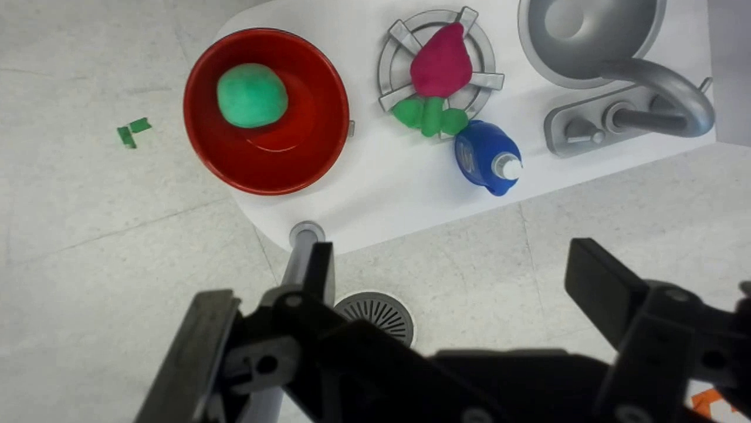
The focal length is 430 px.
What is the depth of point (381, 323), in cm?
104.1
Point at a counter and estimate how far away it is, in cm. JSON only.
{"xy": [387, 185], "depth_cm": 50.7}
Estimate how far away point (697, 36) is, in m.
0.48
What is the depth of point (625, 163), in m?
0.52
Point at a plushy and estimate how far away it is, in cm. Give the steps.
Position in the image: (252, 96)
Edges: (217, 103), (285, 87)
Size in the image = sqrt((285 - 217)^2 + (103 - 87)^2) = 70 px
Physical size: about 6.5 cm
Distance = focal length * physical size / size in the image = 430 * 6.5 / 70 = 39.9 cm
